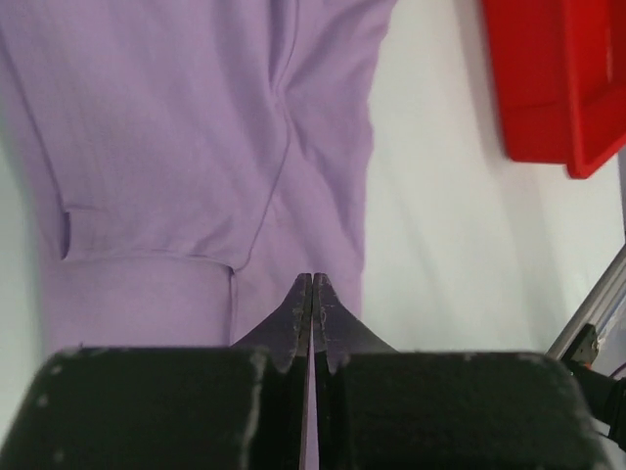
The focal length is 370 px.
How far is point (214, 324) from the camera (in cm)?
24.0
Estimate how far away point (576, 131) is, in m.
0.328
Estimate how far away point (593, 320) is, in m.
0.600
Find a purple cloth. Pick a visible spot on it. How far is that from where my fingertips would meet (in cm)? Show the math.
Where the fingertips would meet: pixel (306, 287), depth ≈ 14.9 cm
Purple cloth: pixel (192, 136), depth ≈ 22.4 cm
Ahead = object depth - fingertip depth = 22.4 - 14.9 = 7.5 cm
Right of the fingertips ≈ -7.0 cm
Down from the fingertips ≈ -8.2 cm
Distance = √(ahead² + right² + down²) = √(7.5² + (-7.0)² + (-8.2)²) = 13.1 cm
